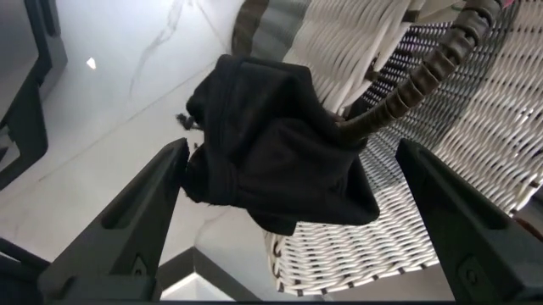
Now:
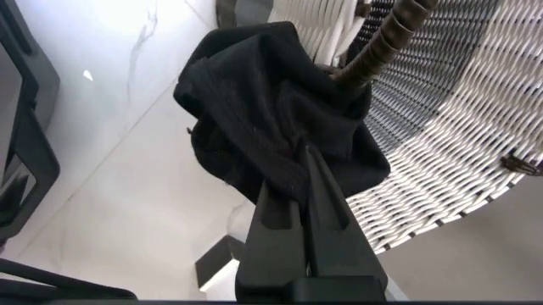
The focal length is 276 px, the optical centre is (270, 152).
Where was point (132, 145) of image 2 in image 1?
[121, 138]
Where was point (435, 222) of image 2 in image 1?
[398, 269]
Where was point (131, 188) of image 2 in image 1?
[108, 181]
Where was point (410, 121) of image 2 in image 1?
[390, 171]
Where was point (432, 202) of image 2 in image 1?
[398, 250]
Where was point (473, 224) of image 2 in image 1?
[430, 279]
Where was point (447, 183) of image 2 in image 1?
[414, 235]
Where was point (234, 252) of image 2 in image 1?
[197, 266]
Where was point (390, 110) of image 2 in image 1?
[374, 157]
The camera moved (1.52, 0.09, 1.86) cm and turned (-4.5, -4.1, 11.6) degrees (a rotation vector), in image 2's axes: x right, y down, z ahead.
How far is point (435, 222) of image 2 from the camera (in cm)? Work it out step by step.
Match in image 1: (398, 269)
Lens distortion: small
With the camera's turn undone = (398, 269) rotated by (4.5, 4.1, -11.6) degrees = (438, 218)
Parallax in y = 218 − 222 = -4 px, too small to triangulate
Depth by eye ≈ 32.6 cm
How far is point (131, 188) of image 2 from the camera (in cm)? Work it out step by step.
Match in image 1: (108, 181)
Lens distortion: small
With the camera's turn undone = (108, 181) rotated by (4.5, 4.1, -11.6) degrees = (141, 187)
Parallax in x = 141 − 131 = 10 px
Pixels from centre = 141 − 270 = -129 px
Depth = (focal length × move right − pixels from centre × move ahead) / parallax = (276 × 1.52 − (-129) × 1.86) / 10 = (419.52 − (-239.94)) / 10 = 659.46 / 10 = 65.9 cm
